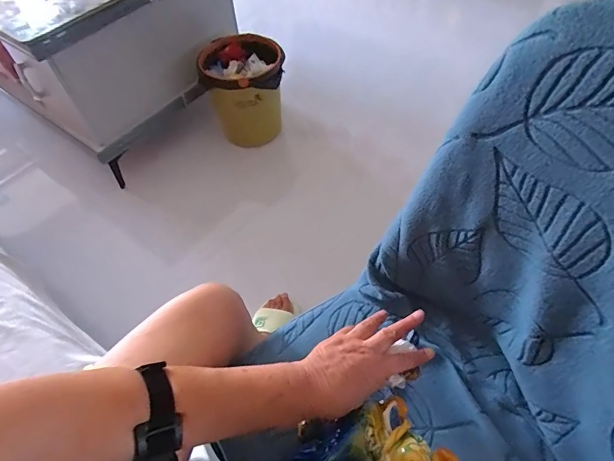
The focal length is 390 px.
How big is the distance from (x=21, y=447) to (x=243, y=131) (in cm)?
123.5

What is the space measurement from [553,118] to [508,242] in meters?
0.14

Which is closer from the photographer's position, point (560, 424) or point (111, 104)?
point (560, 424)

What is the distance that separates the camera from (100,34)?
1033mm

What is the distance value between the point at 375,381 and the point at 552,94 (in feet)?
1.04

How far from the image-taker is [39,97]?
129.6cm

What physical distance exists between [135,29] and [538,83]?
45.59 inches

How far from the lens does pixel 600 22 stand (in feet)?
0.94

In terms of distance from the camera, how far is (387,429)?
1.329ft

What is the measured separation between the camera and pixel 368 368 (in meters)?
0.42

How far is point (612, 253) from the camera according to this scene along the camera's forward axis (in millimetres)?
337

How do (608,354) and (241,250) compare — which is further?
(241,250)

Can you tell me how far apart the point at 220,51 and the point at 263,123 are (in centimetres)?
26.5

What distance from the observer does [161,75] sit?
1430 mm

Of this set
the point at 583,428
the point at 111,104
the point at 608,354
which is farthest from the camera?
the point at 111,104

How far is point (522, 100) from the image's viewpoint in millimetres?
341

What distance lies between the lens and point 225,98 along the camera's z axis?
4.081ft

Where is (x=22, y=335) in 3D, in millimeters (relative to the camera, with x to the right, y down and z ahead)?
(-456, 168, 619)

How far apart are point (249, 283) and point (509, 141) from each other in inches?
71.17

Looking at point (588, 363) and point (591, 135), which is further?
point (588, 363)

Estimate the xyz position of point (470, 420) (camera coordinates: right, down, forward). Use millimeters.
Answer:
(197, 229, 479)

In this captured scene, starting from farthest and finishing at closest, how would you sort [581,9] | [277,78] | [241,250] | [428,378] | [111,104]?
[241,250]
[111,104]
[277,78]
[428,378]
[581,9]

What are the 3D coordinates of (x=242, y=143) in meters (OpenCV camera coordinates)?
(-0.239, -0.320, 1.441)
